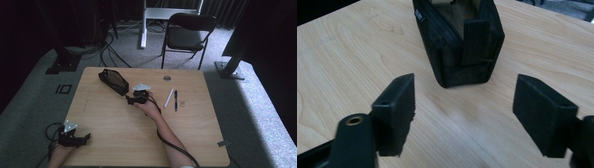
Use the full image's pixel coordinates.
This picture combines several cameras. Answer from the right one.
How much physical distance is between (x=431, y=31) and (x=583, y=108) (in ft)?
0.532

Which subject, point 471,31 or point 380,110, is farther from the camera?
point 471,31

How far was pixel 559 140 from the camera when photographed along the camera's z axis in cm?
7.1

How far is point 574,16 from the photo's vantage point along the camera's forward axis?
132.1 centimetres

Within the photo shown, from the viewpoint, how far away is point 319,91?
7.85 inches

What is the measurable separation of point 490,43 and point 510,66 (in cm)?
6.7

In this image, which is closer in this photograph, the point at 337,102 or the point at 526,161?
the point at 526,161

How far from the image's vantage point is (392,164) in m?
0.145

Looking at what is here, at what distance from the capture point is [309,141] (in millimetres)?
162

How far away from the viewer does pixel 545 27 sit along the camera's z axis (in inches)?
10.04

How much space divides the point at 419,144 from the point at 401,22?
208mm

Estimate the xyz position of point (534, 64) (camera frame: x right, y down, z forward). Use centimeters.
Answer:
(10.7, -2.4, 20.8)

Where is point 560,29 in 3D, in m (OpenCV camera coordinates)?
(0.168, -0.080, 0.251)

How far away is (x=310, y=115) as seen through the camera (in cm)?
18.0

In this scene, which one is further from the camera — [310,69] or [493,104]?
[310,69]

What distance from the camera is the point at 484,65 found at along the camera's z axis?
0.171 meters

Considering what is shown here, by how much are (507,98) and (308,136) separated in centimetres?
19.4
